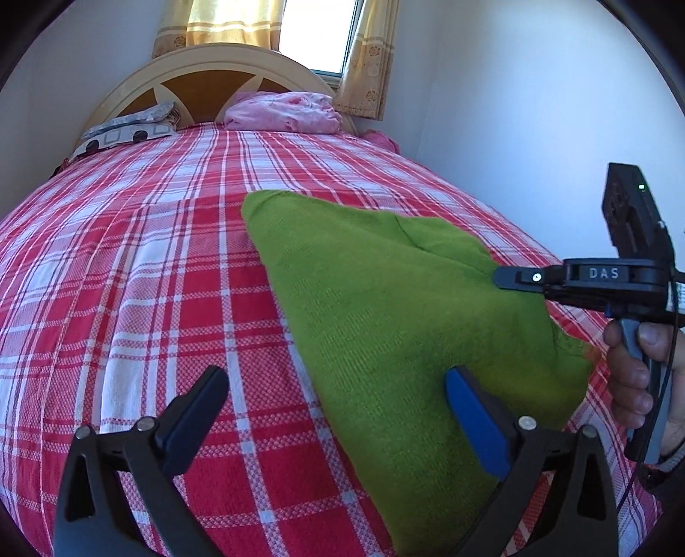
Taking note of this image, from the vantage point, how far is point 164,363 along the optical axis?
0.130 m

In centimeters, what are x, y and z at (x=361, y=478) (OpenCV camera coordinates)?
(1.1, 8.3, 9.4)

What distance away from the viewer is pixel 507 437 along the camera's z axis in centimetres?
5.7

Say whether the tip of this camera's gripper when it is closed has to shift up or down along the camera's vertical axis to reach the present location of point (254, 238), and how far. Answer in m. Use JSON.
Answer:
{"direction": "up", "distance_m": 0.079}

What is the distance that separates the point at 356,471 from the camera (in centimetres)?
9.7

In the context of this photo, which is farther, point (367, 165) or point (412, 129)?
point (412, 129)

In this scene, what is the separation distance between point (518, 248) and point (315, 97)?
1297 millimetres

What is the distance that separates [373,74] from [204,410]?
76.45 inches

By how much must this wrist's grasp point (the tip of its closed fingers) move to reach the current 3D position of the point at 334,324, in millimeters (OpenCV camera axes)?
(0, -17, 4)

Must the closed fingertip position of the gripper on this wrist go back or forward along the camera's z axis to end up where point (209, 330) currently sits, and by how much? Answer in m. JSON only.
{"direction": "forward", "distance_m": 0.027}

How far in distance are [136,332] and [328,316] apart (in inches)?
5.29

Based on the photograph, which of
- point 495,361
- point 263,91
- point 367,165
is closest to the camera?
point 495,361

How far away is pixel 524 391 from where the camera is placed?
0.111 metres

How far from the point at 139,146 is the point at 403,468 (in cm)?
126.2

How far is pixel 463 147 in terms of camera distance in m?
1.603

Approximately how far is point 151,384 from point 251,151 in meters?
0.651

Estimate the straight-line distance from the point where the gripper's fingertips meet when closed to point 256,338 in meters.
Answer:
0.058

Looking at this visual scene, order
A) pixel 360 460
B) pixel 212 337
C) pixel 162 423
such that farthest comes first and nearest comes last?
pixel 212 337
pixel 360 460
pixel 162 423

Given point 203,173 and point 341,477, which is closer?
point 341,477

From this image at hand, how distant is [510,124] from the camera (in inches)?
45.05

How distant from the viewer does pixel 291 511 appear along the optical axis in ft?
0.279

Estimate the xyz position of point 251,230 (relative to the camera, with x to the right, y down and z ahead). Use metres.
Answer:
(-0.075, -0.053, 0.221)

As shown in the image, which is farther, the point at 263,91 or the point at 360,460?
the point at 263,91

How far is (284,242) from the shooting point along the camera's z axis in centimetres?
18.5

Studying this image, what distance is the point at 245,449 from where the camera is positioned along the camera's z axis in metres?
0.105

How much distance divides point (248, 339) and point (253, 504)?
99 mm

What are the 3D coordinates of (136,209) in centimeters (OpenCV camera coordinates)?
(-28.0, -11.4, 27.9)
